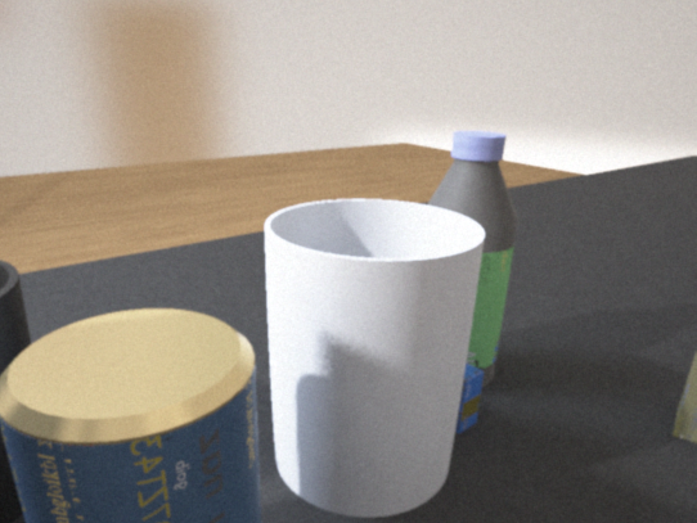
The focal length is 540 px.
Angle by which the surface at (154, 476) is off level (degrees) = 90
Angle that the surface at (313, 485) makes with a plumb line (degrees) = 2
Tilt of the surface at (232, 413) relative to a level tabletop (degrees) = 90
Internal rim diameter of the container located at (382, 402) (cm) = 9.3
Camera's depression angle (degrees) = 20
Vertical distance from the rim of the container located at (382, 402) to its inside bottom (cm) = 11.9
